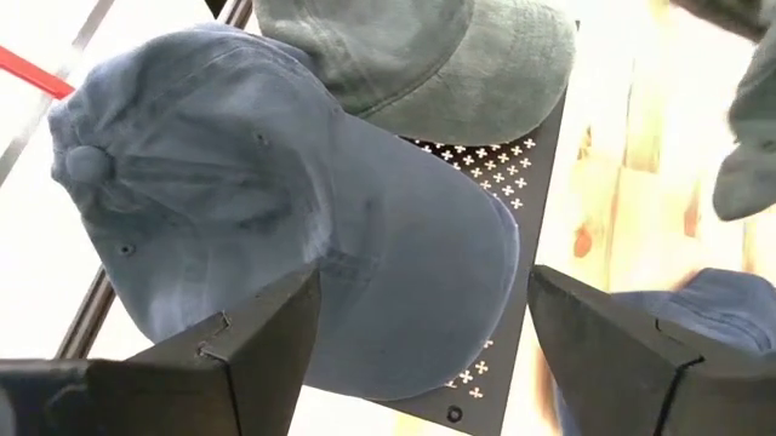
If the image's left-right axis were reversed, which side of the top button seen at (87, 161) would the hat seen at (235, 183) be on: left or right?
(A) right
(B) left
B
Because of the hat, which side of the frame is the risky lane, right or left?
(A) right
(B) left
B
